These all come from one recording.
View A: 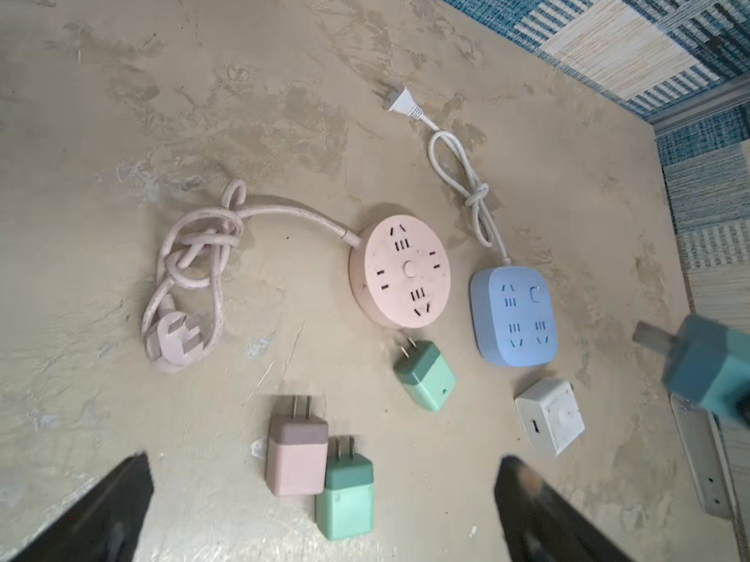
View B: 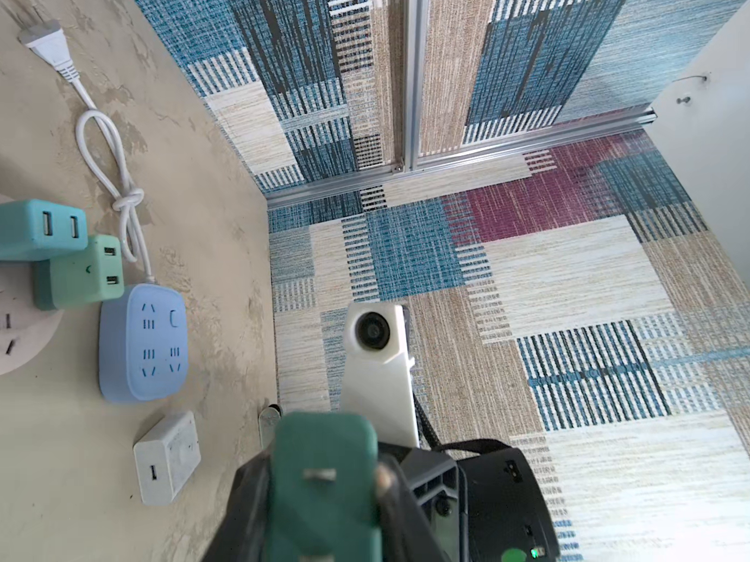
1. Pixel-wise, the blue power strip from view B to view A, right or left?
right
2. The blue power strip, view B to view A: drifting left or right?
right
